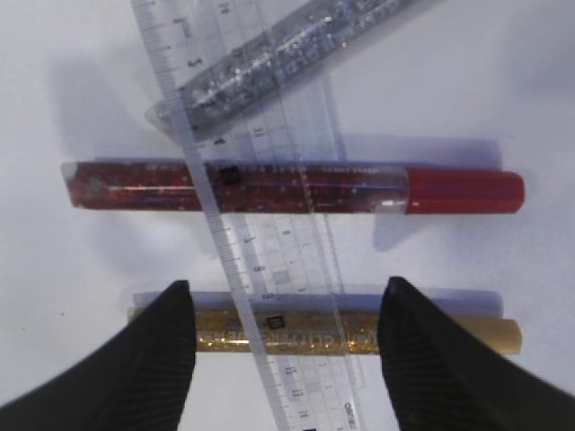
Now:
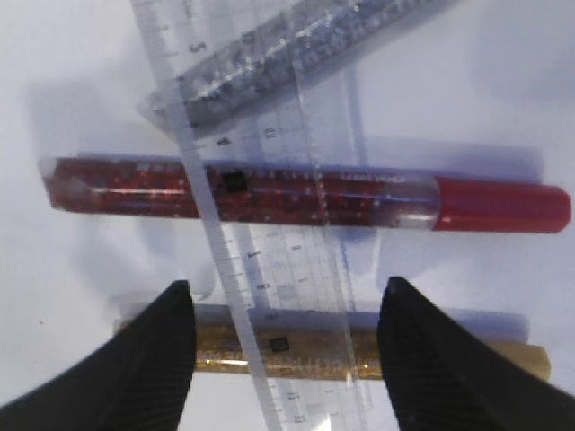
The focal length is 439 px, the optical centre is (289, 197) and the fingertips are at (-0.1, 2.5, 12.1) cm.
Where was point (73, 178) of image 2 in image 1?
[91, 178]
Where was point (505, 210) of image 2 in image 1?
[466, 193]
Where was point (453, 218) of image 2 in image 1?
[421, 202]
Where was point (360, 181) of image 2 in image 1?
[339, 173]
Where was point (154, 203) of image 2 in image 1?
[161, 198]
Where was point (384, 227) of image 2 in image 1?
[361, 212]
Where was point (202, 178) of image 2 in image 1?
[203, 174]
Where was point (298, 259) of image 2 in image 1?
[288, 243]
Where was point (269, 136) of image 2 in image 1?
[258, 135]
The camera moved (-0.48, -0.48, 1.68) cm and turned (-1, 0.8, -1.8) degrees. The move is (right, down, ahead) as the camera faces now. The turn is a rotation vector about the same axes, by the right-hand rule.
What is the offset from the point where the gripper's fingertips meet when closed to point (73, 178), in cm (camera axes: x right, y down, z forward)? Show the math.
Match in image 1: (91, 178)
Lens distortion: small
With the camera's turn undone = (91, 178) rotated by (1, -0.8, 1.8) degrees = (84, 164)
Parallax in y = 164 - 178 = -14 px
Pixels from centre = 164 - 197 = -33 px
Depth = (focal length × move down - pixels from centre × move ahead) / parallax = (439 × (-0.48) - (-33) × 1.68) / (-14) = (-210.72 - (-55.44)) / (-14) = -155.28 / (-14) = 11.1 cm
Right of the camera = (x - centre x) × depth / focal length = (73 - 289) × 11.1 / 439 = -5.5 cm
Down from the camera = (y - centre y) × depth / focal length = (178 - 197) × 11.1 / 439 = -0.5 cm
Offset = (right, down, depth) - fingertips = (-5.5, -0.5, 11.1) - (-0.1, 2.5, 12.1) = (-5.4, -3.0, -1.0) cm
Would closing now pinch that exact spot? no
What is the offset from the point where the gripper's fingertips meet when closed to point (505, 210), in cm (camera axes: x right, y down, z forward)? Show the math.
Match in image 1: (466, 193)
Lens distortion: small
With the camera's turn undone = (466, 193) rotated by (1, -0.8, 1.8) degrees = (459, 191)
Parallax in x = 459 - 505 = -46 px
Pixels from centre = 459 - 289 = 170 px
Depth = (focal length × move right - pixels from centre × move ahead) / parallax = (439 × (-0.48) - 170 × 1.68) / (-46) = (-210.72 - 285.6) / (-46) = -496.32 / (-46) = 10.8 cm
Right of the camera = (x - centre x) × depth / focal length = (505 - 289) × 10.8 / 439 = 5.3 cm
Down from the camera = (y - centre y) × depth / focal length = (210 - 197) × 10.8 / 439 = 0.3 cm
Offset = (right, down, depth) - fingertips = (5.3, 0.3, 10.8) - (-0.1, 2.5, 12.1) = (5.4, -2.2, -1.3) cm
Would closing now pinch that exact spot? no
